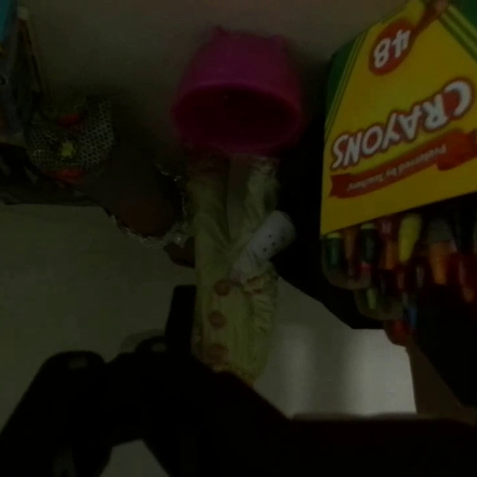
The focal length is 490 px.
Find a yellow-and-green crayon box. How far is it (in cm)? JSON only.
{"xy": [450, 126], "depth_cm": 15.7}
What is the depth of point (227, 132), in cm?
23.7
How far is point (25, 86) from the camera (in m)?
0.230
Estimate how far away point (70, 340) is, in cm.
46.6
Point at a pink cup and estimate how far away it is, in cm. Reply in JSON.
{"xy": [238, 116], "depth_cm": 23.3}
